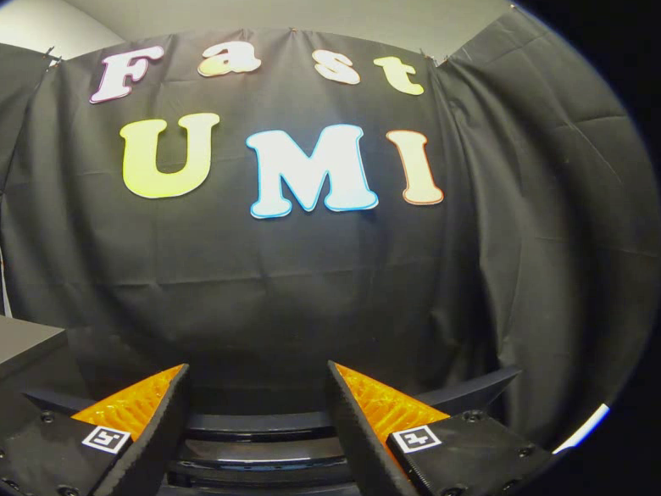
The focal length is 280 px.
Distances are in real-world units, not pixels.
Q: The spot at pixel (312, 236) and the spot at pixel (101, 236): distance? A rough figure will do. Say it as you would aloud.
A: Twenty-four inches.
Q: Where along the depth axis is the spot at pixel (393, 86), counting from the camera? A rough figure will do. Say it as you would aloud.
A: Thirty-five inches.
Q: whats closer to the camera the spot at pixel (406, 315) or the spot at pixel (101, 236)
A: The spot at pixel (101, 236).
